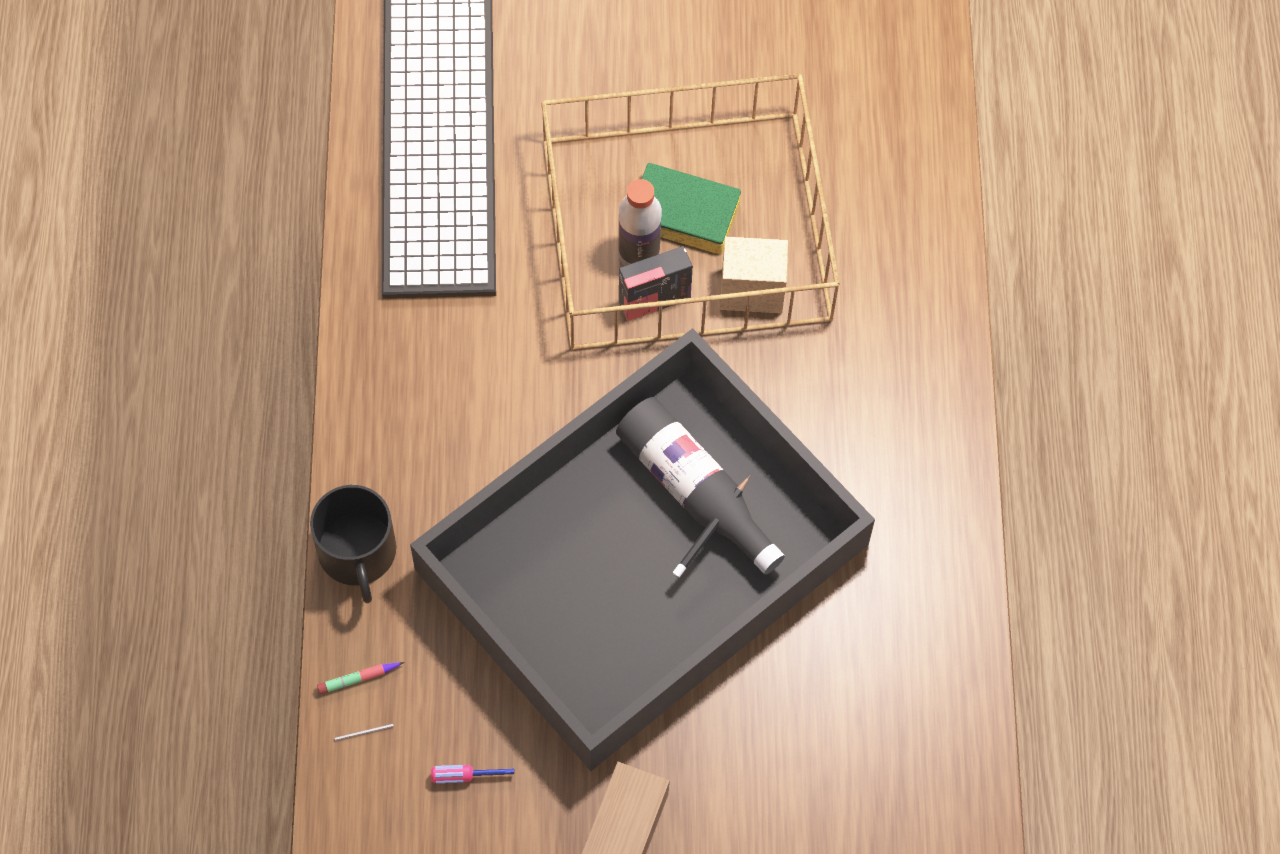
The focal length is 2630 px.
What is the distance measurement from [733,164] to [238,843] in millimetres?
1188

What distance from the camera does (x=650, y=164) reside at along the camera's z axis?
10.019 feet

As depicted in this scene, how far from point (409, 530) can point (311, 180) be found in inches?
47.81

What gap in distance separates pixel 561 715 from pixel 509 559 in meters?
0.222

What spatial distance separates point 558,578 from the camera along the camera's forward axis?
9.426ft

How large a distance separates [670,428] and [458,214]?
0.380 metres

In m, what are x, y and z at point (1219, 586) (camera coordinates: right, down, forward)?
(0.823, 0.226, 3.732)

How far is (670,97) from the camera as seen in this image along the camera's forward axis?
304.2cm

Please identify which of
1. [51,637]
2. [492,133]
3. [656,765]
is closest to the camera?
[656,765]

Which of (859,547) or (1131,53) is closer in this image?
(859,547)

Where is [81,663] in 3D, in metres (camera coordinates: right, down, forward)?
(-0.778, 0.330, 3.664)

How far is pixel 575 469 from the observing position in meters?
2.926

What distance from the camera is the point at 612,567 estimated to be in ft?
9.446

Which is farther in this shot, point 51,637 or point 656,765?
point 51,637

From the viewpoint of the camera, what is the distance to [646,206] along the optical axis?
9.555ft

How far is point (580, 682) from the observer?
9.267 ft

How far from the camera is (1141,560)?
3747 mm
